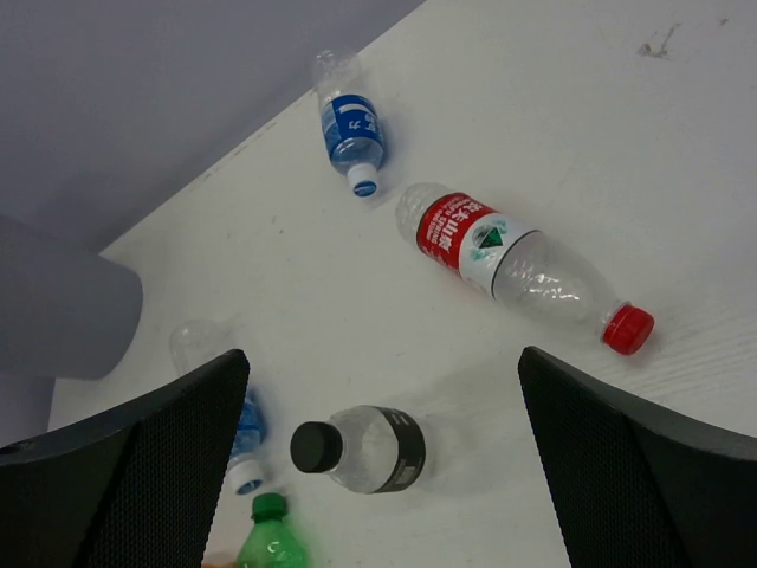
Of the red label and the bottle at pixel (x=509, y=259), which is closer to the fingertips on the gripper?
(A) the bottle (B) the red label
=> A
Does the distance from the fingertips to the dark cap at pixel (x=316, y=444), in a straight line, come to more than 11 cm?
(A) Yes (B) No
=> A
